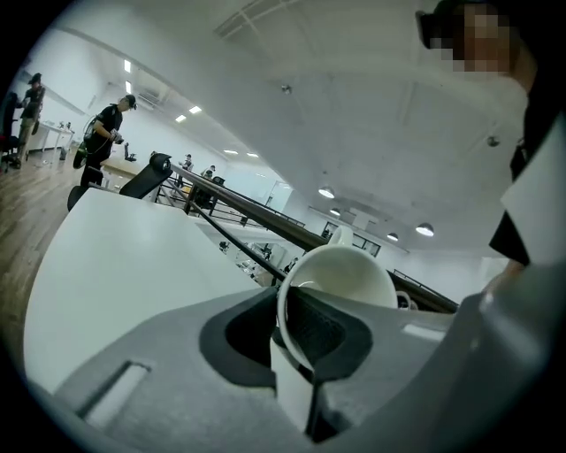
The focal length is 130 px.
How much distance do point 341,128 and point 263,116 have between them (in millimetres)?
1543

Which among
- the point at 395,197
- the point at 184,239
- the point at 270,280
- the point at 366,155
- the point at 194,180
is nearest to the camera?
the point at 184,239

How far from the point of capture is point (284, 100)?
1996 mm

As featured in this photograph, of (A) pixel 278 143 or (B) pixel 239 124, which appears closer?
(B) pixel 239 124

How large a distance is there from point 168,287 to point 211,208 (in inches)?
102.33

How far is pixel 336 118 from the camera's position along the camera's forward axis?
6.487 feet

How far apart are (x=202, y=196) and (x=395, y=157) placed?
13.157 ft

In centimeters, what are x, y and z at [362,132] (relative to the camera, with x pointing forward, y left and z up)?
(199.7, -153.9, 175.5)

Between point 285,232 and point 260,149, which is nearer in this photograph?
point 285,232

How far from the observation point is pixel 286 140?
281.6cm

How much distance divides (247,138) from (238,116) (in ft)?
1.532

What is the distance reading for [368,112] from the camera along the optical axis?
1542 mm

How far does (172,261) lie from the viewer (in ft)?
1.070

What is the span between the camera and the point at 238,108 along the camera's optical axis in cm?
175.6

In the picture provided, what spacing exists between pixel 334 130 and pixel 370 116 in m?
0.824

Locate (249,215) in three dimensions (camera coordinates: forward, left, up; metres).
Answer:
(0.601, 0.142, 0.043)

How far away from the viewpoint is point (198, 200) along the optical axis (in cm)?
247.7

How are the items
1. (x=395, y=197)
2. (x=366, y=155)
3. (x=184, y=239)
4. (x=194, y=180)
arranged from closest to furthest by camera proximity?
(x=184, y=239), (x=194, y=180), (x=366, y=155), (x=395, y=197)

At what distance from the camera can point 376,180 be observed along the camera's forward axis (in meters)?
3.087

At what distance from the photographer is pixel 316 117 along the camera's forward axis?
2.163 m

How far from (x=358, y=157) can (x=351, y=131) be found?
2.636ft

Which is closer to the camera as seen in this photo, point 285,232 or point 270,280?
point 285,232

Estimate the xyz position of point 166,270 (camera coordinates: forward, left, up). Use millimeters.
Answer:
(284, 305, -122)
